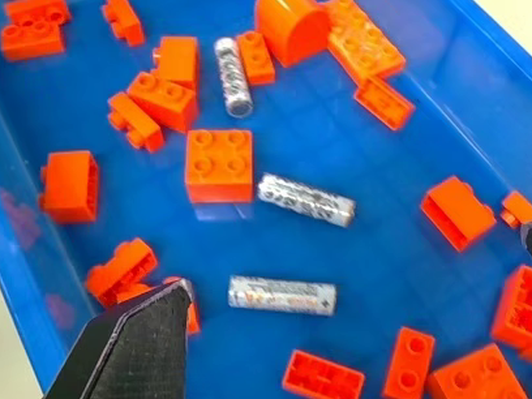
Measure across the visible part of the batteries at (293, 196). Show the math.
Real span ≈ 4.4 cm
Edge pixels: (259, 185), (353, 215)
Span in the image = √((353 - 259)² + (215 - 185)²) = 99 px
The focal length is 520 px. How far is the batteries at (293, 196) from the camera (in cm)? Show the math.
Distance from the camera = focal length · real span / span in the image = 520 · 4.4 / 99 = 23.1 cm
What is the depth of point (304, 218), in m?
0.24
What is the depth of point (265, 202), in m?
0.24
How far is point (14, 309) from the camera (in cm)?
15.5
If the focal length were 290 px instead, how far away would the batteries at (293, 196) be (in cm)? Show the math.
Distance from the camera = focal length · real span / span in the image = 290 · 4.4 / 99 = 12.9 cm
